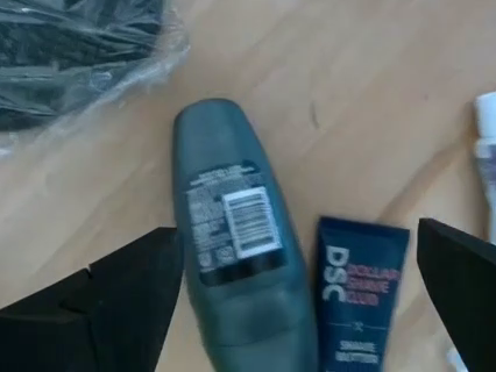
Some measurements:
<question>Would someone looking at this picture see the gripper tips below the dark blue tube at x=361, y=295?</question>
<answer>No.</answer>
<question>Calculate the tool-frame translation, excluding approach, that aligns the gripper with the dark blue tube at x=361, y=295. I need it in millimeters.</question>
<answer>33 millimeters right; 56 millimeters down.</answer>
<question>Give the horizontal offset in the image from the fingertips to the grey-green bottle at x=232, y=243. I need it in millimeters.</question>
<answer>21 millimeters left.</answer>
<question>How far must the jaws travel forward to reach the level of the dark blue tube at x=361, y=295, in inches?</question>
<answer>Approx. 1.6 inches.</answer>
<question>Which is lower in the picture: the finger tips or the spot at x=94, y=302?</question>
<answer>The spot at x=94, y=302.</answer>
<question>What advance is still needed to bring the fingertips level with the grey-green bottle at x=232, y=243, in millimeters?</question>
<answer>Approx. 15 millimeters.</answer>
